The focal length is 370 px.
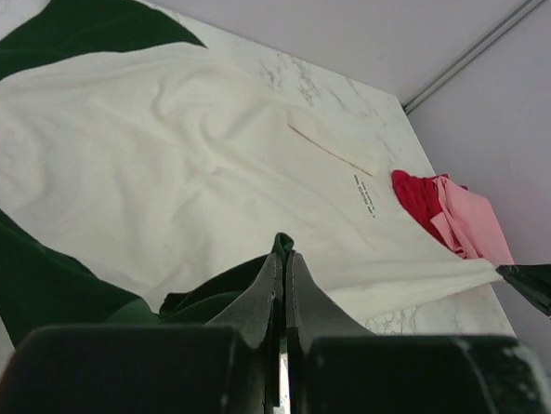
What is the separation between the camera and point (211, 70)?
541mm

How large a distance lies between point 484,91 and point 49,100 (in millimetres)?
894

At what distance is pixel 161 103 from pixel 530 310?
0.84 meters

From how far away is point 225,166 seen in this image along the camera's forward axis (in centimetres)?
50.5

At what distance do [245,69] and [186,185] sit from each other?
296 millimetres

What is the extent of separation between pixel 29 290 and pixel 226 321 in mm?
297

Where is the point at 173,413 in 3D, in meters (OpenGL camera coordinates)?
(-0.008, -0.017, -0.029)

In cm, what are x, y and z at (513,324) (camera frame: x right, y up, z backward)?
(53.4, -26.3, -78.4)

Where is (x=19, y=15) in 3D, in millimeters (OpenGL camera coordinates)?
(-304, 227, -444)

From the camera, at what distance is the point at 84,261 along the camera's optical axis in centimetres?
34.6

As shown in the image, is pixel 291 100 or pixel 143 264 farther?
pixel 291 100

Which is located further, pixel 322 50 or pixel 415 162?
pixel 415 162

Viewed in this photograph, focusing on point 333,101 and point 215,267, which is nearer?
point 215,267

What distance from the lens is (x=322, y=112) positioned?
0.72 m

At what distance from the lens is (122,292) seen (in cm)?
34.3

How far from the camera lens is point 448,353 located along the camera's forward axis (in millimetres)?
31

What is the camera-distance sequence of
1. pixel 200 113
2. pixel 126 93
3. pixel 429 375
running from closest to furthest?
pixel 429 375 < pixel 126 93 < pixel 200 113

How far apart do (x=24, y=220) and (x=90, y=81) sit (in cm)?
20.2

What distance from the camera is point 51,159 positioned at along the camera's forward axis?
37.8 cm

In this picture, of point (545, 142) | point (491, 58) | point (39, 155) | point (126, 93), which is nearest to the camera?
point (39, 155)

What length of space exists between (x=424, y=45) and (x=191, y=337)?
37.70 inches

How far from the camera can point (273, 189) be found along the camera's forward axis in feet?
1.75

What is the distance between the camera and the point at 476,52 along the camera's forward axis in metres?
0.87
